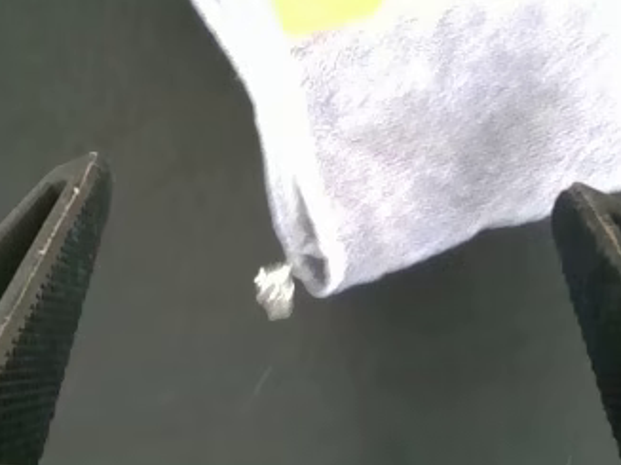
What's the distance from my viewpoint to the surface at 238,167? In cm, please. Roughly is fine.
around 30 centimetres
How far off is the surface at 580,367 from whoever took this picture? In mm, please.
around 337 millimetres
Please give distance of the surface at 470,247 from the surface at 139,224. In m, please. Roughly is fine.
around 0.17 metres
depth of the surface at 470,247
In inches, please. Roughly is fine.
around 12 inches
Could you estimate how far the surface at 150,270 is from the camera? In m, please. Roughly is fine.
around 0.30 metres
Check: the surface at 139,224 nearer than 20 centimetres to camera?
no
